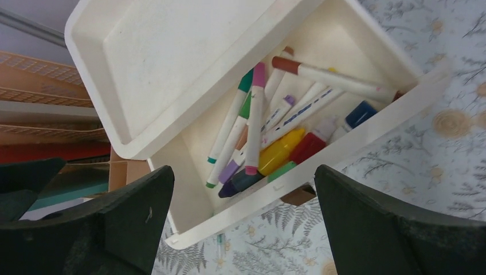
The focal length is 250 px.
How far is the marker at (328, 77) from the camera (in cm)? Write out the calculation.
Actual size ≈ 11.5 cm
Edges: (272, 61), (394, 97)
Apparent size = √((394 - 272)² + (97 - 61)²) = 127 px
Depth = focal length · actual size / apparent size = 250 · 11.5 / 127 = 22.6 cm
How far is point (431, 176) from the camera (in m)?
0.32
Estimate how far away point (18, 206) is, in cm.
22.2
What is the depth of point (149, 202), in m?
0.11
